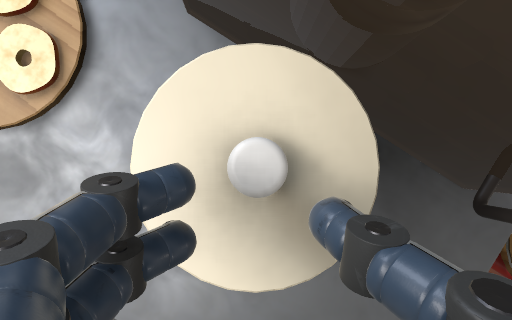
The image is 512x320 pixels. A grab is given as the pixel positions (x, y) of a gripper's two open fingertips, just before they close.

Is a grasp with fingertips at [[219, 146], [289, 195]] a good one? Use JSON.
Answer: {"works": true}

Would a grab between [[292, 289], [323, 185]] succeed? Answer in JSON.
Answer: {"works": false, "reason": "misses"}

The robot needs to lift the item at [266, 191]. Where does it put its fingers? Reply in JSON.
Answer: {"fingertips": [[244, 215], [270, 119]]}

